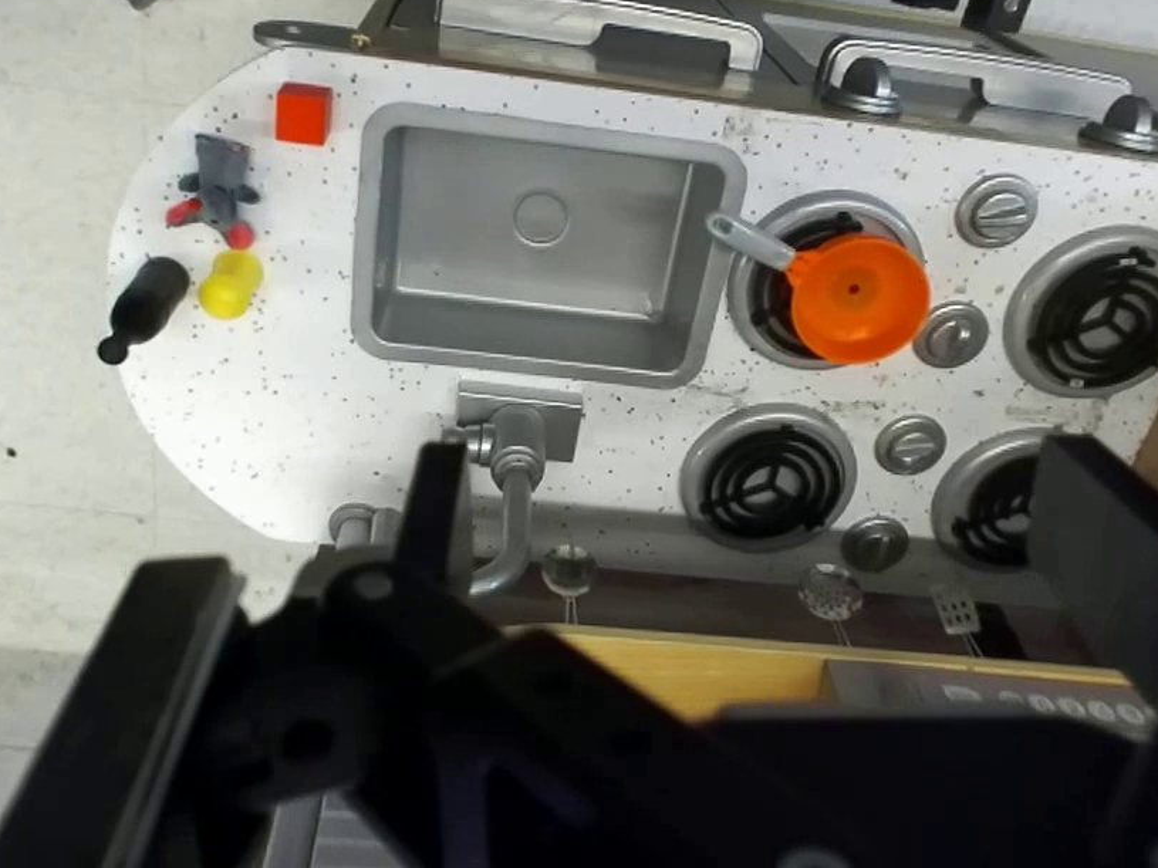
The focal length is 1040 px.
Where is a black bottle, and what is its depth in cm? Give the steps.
Position in the image: (148, 301)
Edge pixels: (104, 361), (178, 262)
Size in the image = √((178 − 104)² + (361 − 262)²) = 124 px
Real size ≈ 8.6 cm
Depth = focal length × real size ÷ size in the image = 1040 × 8.6 ÷ 124 = 72.1 cm
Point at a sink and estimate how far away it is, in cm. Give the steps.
Position in the image: (375, 230)
Edge pixels: (357, 226), (724, 266)
Size in the image = √((724 − 357)² + (266 − 226)²) = 369 px
Real size ≈ 25.4 cm
Depth = focal length × real size ÷ size in the image = 1040 × 25.4 ÷ 369 = 71.6 cm
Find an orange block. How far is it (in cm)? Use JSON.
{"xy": [304, 112], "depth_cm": 64.7}
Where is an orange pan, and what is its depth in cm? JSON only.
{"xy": [857, 300], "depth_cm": 69.7}
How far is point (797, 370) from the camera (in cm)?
77.5
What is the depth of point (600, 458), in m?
0.81
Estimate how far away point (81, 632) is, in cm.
160.9
